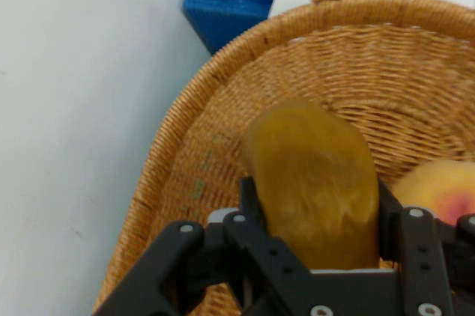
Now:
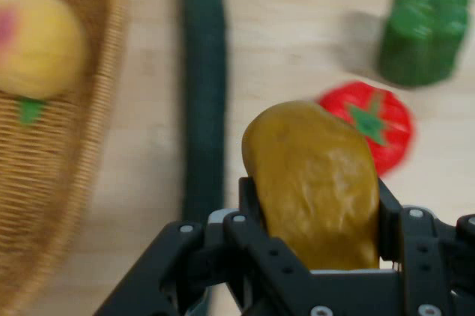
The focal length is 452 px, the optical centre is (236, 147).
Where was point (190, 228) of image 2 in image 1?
on the gripper
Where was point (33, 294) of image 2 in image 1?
out of view
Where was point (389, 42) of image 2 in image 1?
out of view
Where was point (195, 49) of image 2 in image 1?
out of view
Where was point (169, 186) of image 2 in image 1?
out of view
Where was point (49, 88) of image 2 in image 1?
out of view
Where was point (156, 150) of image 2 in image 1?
out of view
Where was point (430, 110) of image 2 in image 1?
out of view
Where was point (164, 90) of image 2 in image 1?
out of view
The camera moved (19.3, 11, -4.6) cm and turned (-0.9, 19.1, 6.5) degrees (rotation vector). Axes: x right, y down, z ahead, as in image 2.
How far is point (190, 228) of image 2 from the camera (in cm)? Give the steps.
Match in image 1: it moves with the camera, so can't triangulate
Depth by eye ≈ 14.2 cm
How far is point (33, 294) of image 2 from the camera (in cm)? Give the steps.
Match in image 1: out of view, so can't triangulate
Depth by eye ≈ 27.0 cm
